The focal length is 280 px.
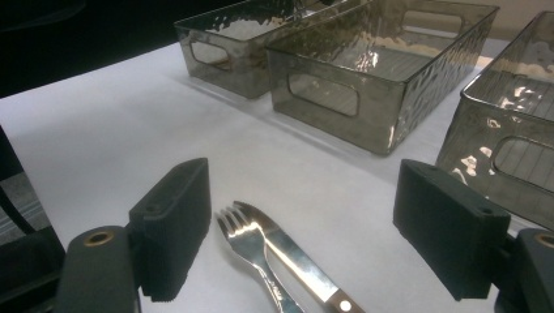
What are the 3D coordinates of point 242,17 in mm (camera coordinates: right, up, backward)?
(-57, 240, -483)

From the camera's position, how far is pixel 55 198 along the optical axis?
0.847 ft

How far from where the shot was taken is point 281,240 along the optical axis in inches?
7.82

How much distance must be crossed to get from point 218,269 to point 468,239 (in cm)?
16.2

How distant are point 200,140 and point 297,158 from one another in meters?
0.111

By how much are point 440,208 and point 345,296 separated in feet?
0.361

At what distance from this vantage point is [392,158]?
0.265m

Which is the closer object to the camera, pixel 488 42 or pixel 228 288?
pixel 228 288

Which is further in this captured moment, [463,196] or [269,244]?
[269,244]

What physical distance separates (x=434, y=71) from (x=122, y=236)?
0.281 m

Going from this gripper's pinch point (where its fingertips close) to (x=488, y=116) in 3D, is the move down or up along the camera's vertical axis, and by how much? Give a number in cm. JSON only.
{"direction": "up", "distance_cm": 3.5}

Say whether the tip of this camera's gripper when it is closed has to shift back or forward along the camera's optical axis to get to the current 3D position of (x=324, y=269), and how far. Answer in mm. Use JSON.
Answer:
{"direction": "forward", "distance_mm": 78}

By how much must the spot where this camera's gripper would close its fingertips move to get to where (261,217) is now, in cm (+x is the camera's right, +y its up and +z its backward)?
(-1.9, -3.6, -9.7)

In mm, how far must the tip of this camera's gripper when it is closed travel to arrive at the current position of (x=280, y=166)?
158

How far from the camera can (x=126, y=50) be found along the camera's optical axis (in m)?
0.707

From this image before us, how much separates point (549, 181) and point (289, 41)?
27.3 cm

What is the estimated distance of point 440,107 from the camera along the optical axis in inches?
12.70

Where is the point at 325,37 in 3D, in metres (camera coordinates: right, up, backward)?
(0.066, 0.158, -0.371)

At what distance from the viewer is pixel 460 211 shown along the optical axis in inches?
2.90

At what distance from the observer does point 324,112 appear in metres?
0.286

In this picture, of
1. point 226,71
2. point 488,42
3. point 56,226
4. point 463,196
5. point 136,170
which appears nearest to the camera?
point 463,196

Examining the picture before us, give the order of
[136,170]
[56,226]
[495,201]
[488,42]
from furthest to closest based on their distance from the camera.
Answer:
[488,42], [136,170], [56,226], [495,201]

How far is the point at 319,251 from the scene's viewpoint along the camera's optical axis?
200 mm

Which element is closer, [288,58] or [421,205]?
[421,205]

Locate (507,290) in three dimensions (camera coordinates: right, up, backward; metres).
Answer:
(0.054, -0.031, -0.065)

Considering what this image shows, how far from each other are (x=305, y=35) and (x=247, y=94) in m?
0.100

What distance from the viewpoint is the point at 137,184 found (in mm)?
265
